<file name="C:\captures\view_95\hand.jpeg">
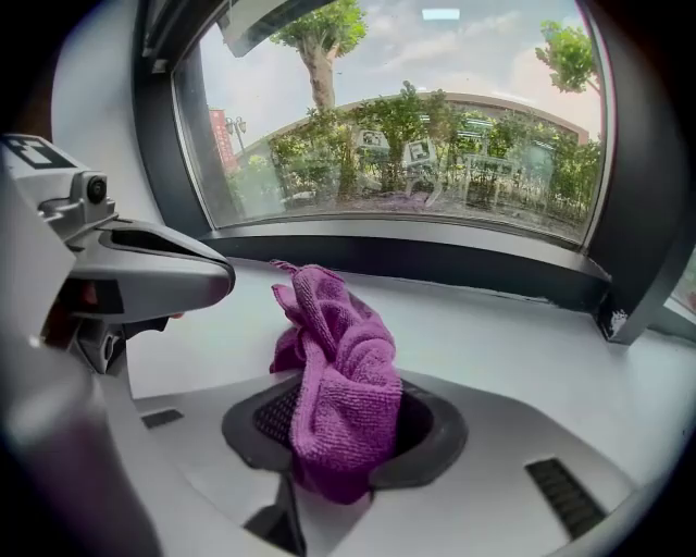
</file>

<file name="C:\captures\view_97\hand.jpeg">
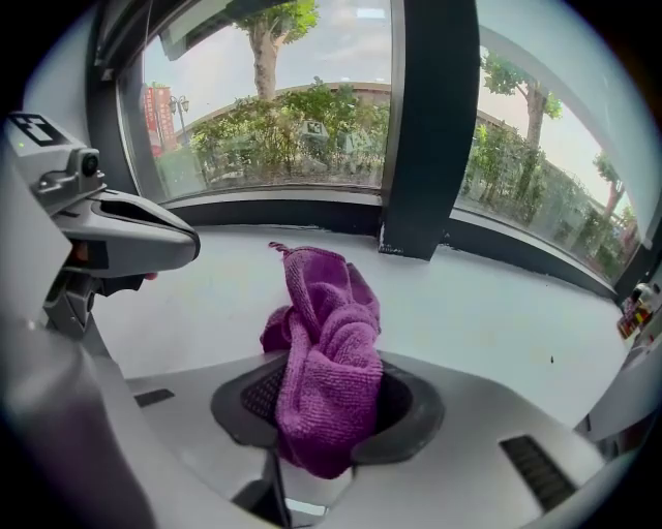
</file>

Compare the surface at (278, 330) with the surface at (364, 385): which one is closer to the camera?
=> surface at (364, 385)
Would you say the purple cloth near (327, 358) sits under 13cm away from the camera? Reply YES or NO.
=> YES
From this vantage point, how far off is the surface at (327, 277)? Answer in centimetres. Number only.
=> 11.9
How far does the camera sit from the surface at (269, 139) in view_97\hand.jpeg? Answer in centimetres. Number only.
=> 24.7
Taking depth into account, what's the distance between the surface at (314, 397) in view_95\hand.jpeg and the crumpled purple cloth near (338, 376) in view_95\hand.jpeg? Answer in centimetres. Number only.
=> 1.6
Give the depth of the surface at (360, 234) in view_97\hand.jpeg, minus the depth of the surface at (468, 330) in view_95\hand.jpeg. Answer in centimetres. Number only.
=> 11.8
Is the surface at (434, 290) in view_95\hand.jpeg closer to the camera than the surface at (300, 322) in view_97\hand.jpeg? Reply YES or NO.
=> NO
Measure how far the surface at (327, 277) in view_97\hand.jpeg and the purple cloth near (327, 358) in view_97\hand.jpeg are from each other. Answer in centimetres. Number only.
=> 5.8
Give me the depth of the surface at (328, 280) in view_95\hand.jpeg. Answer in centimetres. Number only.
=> 11.6
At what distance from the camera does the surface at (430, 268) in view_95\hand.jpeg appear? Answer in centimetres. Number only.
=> 16.5
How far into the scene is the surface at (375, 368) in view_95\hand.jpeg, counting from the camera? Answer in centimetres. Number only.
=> 7.8
